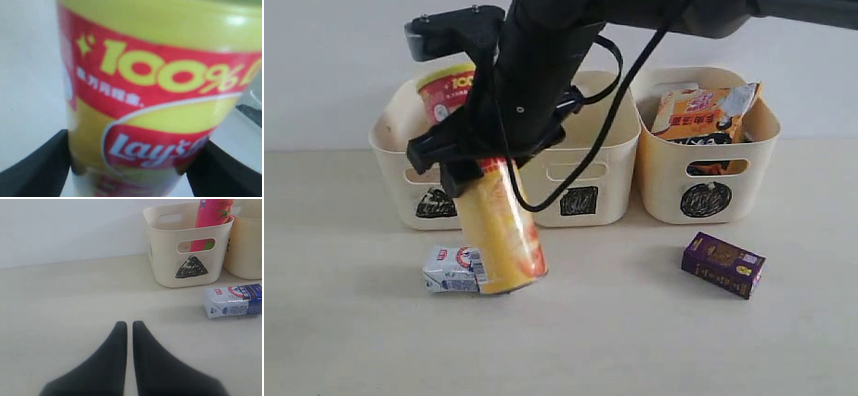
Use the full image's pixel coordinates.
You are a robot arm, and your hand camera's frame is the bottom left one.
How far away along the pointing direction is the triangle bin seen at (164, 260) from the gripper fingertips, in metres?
Close to 0.336 m.
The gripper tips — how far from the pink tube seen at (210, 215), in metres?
That's about 0.381 m.
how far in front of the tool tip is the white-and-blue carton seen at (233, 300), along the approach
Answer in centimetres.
Still 22.1 cm.
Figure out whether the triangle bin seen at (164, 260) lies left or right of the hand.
Right, as far as I can tell.
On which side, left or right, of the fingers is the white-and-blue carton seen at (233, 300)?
The answer is right.
